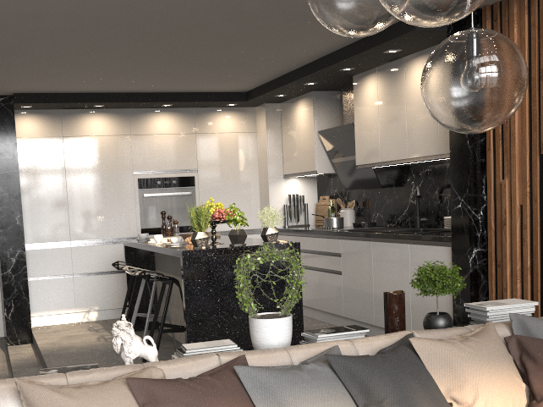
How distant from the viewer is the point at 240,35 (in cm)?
541

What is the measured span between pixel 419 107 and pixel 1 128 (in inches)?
161

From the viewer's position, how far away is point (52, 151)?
7.86m

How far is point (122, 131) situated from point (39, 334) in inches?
93.8

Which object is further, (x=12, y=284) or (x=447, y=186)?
(x=12, y=284)

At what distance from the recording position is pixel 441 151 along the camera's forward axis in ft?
18.6

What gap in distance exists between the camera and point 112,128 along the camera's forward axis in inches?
319

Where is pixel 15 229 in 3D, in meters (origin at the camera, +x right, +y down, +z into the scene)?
(-2.60, 0.26, 7.38)

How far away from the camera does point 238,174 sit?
8633mm

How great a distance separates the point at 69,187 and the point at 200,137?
5.19 ft

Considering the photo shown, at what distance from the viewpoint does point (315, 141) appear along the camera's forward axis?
25.3ft

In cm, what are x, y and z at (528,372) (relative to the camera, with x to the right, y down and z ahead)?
(115, 76, 335)

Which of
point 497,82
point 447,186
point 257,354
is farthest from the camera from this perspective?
point 447,186

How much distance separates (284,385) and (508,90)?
1.62 m

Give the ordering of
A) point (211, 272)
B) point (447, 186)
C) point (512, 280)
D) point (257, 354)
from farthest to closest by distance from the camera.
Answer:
point (447, 186), point (211, 272), point (512, 280), point (257, 354)

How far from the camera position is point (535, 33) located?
463 cm

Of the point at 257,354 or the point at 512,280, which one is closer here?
the point at 257,354

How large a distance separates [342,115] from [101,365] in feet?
12.1

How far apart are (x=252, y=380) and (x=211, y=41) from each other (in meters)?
3.26

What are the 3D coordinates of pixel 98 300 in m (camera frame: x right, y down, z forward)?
(-1.91, 1.07, 8.00)

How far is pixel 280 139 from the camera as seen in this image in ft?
27.9

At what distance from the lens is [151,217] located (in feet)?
27.0

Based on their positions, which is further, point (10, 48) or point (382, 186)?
point (382, 186)
